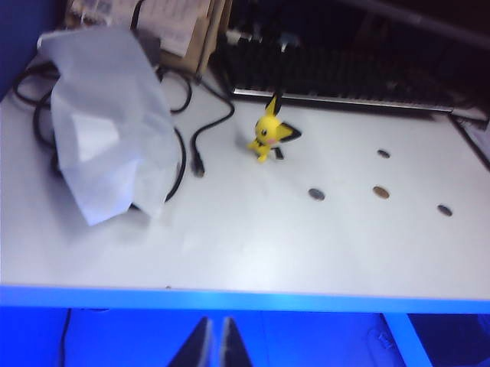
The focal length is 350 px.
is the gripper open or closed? the gripper looks closed or nearly closed, with its dark tips close together at the bottom.
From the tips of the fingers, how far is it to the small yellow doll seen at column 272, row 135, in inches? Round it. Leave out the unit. 12
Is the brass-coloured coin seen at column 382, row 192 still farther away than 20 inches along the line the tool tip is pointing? no
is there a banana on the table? no, there's no banana on the table.
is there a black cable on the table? yes, there's a black cable lying on the table.
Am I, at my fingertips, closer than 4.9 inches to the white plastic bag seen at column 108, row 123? no
